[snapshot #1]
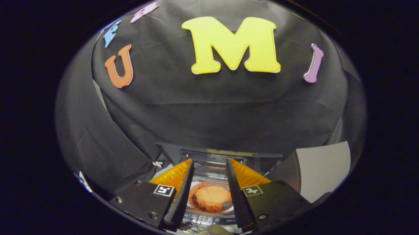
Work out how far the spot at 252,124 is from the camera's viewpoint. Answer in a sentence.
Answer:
The photo places the spot at 252,124 at a depth of 573 millimetres.
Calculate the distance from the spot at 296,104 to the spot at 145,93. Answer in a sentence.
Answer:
Going straight from the spot at 296,104 to the spot at 145,93 covers 862 millimetres.
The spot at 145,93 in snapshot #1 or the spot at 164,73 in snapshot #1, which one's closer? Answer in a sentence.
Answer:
From the camera's viewpoint, the closer of the spot at 164,73 in snapshot #1 and the spot at 145,93 in snapshot #1 is the spot at 164,73 in snapshot #1.
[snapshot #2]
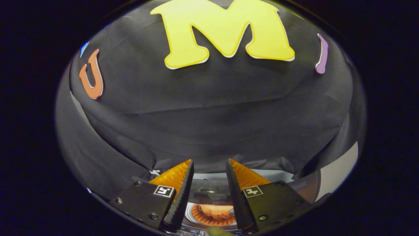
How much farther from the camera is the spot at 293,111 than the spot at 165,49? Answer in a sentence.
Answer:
Compared with the spot at 165,49, the spot at 293,111 is farther from the lens by 174 millimetres.
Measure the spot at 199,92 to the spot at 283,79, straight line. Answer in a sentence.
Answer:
A string stretched from the spot at 199,92 to the spot at 283,79 would measure 298 millimetres.
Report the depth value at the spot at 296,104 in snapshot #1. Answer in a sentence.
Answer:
The range from the camera to the spot at 296,104 in snapshot #1 is 441 millimetres.
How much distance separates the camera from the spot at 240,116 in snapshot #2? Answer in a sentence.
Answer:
Looking through the camera, the spot at 240,116 in snapshot #2 is about 408 millimetres away.
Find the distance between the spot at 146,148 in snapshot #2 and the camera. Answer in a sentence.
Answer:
Measured from the camera, the spot at 146,148 in snapshot #2 is 642 millimetres away.
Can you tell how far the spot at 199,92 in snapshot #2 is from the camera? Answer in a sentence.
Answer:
The spot at 199,92 in snapshot #2 has a depth from the camera of 331 millimetres.
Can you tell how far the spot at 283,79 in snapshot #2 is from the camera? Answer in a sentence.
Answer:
Along the camera's viewing axis, the spot at 283,79 in snapshot #2 is 276 millimetres out.
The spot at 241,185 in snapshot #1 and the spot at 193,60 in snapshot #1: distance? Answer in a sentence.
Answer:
The spot at 193,60 in snapshot #1 lies at a distance from the spot at 241,185 in snapshot #1 of about 466 millimetres.
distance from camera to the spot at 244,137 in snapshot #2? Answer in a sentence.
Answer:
The spot at 244,137 in snapshot #2 is at a depth of 505 millimetres.
